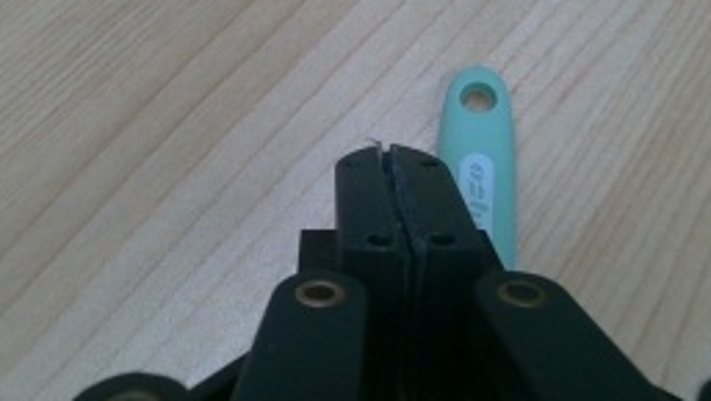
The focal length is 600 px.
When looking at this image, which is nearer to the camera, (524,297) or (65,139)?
(524,297)

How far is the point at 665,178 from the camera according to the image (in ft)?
0.443

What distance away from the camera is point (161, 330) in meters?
0.131

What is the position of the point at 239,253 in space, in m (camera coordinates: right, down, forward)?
(-0.026, 0.012, 0.135)

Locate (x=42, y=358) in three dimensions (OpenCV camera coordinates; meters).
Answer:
(-0.069, 0.035, 0.131)

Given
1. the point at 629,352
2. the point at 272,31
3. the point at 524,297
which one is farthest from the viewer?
the point at 272,31

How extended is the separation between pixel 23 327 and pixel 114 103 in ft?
0.185

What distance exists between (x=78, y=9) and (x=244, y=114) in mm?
57

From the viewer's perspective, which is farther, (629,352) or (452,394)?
(629,352)

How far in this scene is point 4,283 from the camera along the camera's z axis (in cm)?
13.5

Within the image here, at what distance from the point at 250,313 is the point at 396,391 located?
54 millimetres

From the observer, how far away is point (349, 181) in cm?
9.7

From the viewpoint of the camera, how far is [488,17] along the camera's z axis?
147mm

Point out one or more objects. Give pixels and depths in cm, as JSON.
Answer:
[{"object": "teal spatula handle", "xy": [479, 145], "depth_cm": 13.1}]

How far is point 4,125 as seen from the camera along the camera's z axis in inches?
5.73

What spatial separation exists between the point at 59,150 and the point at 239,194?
4.7cm

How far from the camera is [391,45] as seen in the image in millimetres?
147

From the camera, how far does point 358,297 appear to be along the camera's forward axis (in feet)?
0.242
